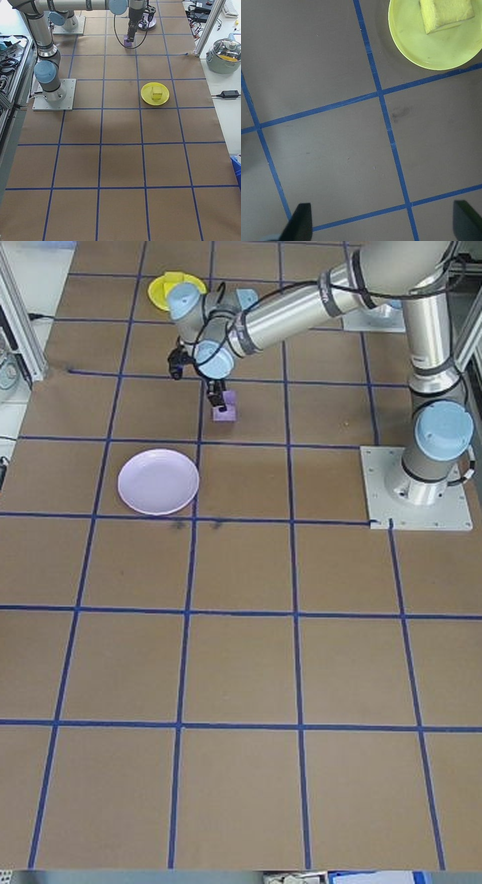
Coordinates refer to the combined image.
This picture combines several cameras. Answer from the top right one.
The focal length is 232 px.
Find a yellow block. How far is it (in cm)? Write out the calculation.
Position in the image: (447, 12)
Edges: (422, 17), (472, 7)
Apparent size = √((472 - 422)² + (17 - 7)²) = 51 px
Actual size ≈ 8.0 cm
Depth = focal length · actual size / apparent size = 232 · 8.0 / 51 = 36.4 cm
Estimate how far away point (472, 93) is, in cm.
44.3
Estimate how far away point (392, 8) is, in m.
0.408
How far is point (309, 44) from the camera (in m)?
0.424
